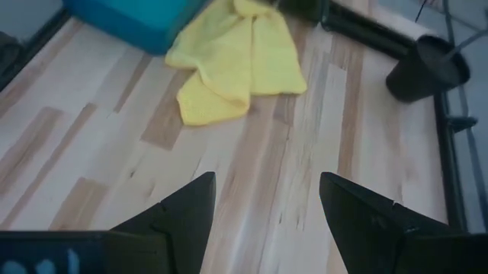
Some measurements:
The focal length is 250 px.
What's the depth of the yellow towel at (234, 44) in this frame? Roughly is fine. Tell me briefly.
=> Approximately 0.44 m.
Which way is the yellow towel at (234, 44) from the fingertips, left or right, and how far? Roughly is fine. Tell me briefly.
=> Approximately 0.03 m left.
In the robot's wrist image, does the tool tip move up or down to aim at the yellow towel at (234, 44)? Tell me briefly.
=> Go up.
